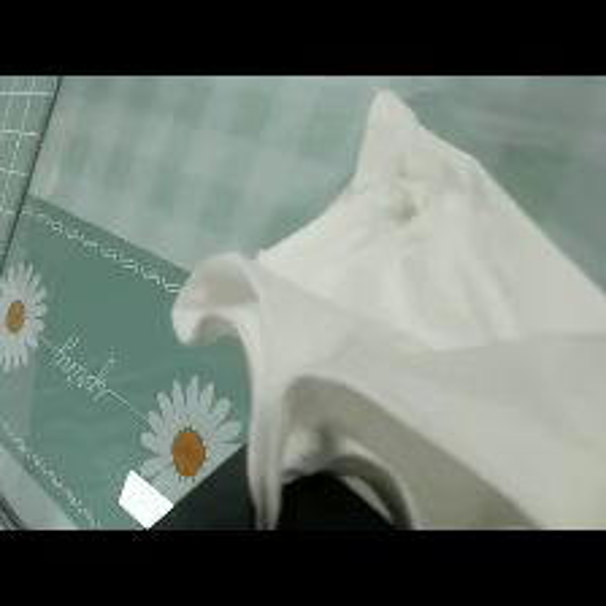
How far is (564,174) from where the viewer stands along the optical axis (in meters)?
0.36

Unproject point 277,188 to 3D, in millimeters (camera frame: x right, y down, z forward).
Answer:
(12, -122, 507)

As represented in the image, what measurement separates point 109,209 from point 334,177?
0.939 ft

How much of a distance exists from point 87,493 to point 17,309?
26.1cm

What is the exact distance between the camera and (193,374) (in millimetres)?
540

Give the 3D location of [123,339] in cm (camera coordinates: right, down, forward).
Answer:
(-13.8, 0.3, 61.0)

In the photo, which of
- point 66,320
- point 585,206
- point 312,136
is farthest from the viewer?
point 66,320

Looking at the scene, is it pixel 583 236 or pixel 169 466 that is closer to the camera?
pixel 583 236

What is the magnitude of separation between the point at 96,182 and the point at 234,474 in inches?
22.96

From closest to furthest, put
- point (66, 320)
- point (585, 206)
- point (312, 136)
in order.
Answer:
point (585, 206) → point (312, 136) → point (66, 320)

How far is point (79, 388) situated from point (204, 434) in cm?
18.9

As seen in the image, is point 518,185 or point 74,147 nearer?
point 518,185

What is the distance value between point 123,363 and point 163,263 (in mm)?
106

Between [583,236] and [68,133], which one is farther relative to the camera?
[68,133]

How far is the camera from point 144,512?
0.56m

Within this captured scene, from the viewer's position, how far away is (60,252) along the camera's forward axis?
70.6 cm

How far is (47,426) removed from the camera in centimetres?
67.4

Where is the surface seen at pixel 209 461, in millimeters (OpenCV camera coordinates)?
(-44, 103, 514)

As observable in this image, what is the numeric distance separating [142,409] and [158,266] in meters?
0.14

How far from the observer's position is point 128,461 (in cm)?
57.8

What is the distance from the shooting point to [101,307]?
64.2 centimetres

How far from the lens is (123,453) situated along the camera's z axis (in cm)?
58.6

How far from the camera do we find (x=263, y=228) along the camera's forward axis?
508 mm
